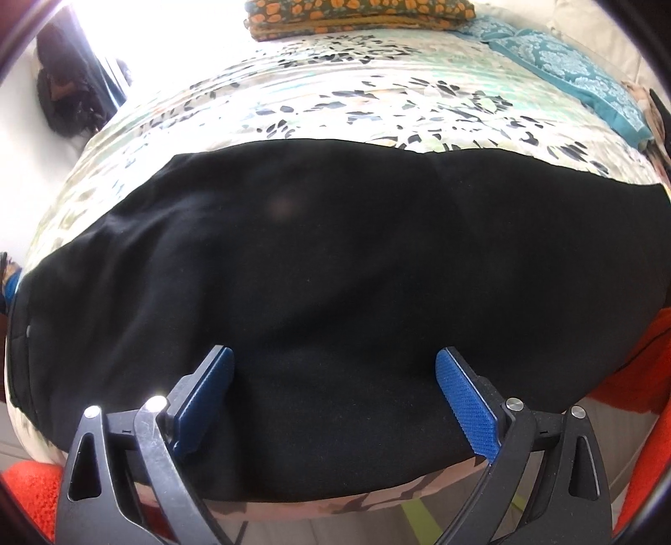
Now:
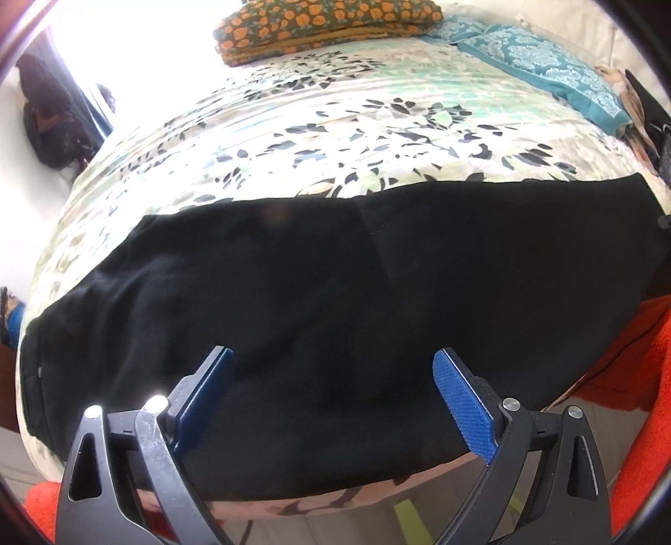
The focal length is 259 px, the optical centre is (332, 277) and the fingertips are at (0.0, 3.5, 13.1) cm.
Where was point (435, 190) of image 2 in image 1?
[505, 159]
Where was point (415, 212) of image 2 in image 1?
[492, 175]
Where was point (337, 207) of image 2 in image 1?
[409, 160]
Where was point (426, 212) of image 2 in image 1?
[500, 177]
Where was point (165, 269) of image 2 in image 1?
[201, 207]
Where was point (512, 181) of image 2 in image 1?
[564, 166]
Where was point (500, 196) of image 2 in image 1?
[557, 177]
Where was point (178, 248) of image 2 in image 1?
[218, 186]
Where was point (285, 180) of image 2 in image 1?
[341, 133]
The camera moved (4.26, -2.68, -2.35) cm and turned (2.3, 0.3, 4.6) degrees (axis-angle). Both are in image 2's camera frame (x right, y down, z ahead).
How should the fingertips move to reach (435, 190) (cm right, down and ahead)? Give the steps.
Same point in image 1: (505, 159)
Lens distortion: too large to triangulate
Estimated depth ≈ 17.3 cm
Right of the camera ≈ 7.6 cm
Down from the camera ≈ -6.4 cm
Offset = (right, down, depth) - fingertips = (7.6, -6.4, 17.3) - (0.0, 3.5, 13.1) = (7.6, -9.9, 4.2) cm
Would the fingertips close on that exact spot? no
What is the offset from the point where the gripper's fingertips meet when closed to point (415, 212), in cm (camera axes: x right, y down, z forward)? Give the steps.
Same point in image 1: (492, 175)
Lens distortion: too large to triangulate
Estimated depth ≈ 16.9 cm
Right of the camera ≈ 5.8 cm
Down from the camera ≈ -4.5 cm
Offset = (right, down, depth) - fingertips = (5.8, -4.5, 16.9) - (0.0, 3.5, 13.1) = (5.8, -8.0, 3.8) cm
Would the fingertips close on that exact spot? no
